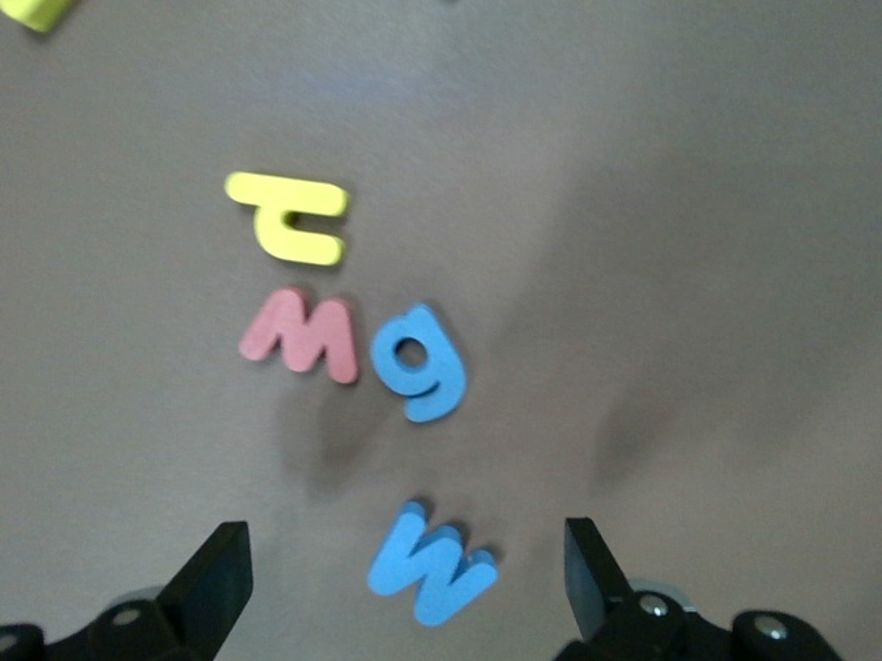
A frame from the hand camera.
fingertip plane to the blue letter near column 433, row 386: 0.6 centimeters
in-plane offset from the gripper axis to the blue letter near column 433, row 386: 0.8 centimeters right; 4.3 centimeters up
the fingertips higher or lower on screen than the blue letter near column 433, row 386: lower
